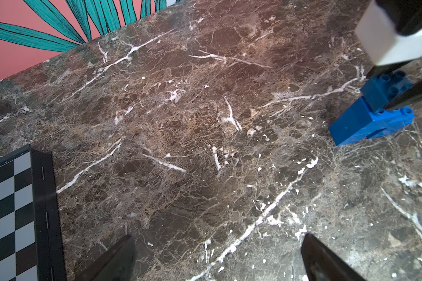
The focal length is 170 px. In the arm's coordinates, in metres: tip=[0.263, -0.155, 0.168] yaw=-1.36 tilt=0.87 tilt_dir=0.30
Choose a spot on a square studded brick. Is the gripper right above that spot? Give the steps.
Square studded brick: pixel (380, 91)
Spot straight below the gripper: (229, 230)
Gap right in the image: about 0.163 m
Gap up in the image: about 0.125 m
Image right, in the arm's axes = (cos(yaw), sin(yaw)) = (cos(-1.36), sin(-1.36)) = (0.209, -0.978)
Image up, in the arm's axes = (-sin(yaw), cos(yaw)) = (0.978, 0.209)
Move = gap right * image right + gap up * image up = 0.163 * (0.209, -0.978) + 0.125 * (0.978, 0.209) = (0.156, -0.133) m
Target = tip + move = (0.263, -0.155) + (0.156, -0.133) = (0.419, -0.288) m
Distance to move = sqrt(0.156^2 + (-0.133)^2) = 0.205 m
Lined up (within 0.02 m)? 0.205 >= 0.02, so no
